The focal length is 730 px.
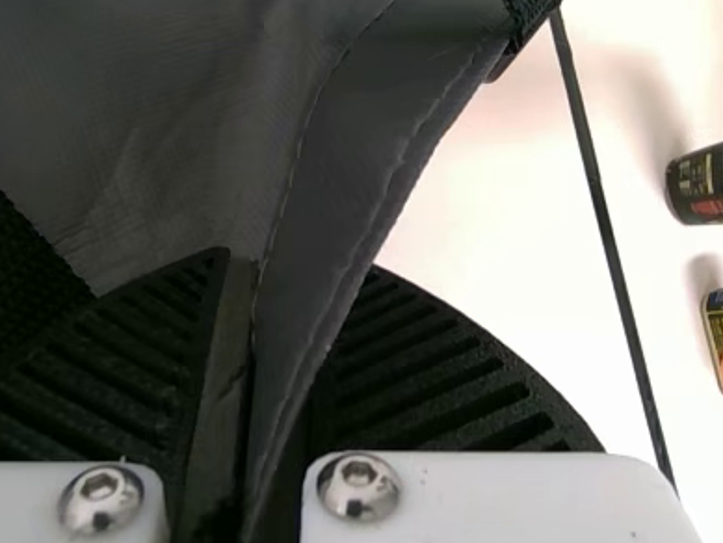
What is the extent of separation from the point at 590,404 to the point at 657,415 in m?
0.09

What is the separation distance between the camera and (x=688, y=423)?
2.038 feet

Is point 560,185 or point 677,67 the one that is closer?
point 560,185

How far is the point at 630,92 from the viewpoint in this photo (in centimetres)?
62.3

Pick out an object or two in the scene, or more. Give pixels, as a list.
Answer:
- bag (158, 90)

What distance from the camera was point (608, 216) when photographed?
58.2 centimetres

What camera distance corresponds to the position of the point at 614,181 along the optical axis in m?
0.59

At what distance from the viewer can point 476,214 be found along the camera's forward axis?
1.607 feet

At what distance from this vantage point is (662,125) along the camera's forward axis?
646 millimetres

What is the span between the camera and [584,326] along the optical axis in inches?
21.60

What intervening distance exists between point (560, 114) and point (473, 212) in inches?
5.23

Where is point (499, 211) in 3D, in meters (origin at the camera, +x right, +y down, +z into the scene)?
(0.094, -0.042, 0.503)

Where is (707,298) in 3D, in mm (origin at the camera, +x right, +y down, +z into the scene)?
(305, 23, 660)

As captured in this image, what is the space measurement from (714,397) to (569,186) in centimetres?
24.5

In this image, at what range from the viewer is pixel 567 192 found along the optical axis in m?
0.55

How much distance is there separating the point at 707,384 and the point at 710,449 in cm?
5.3
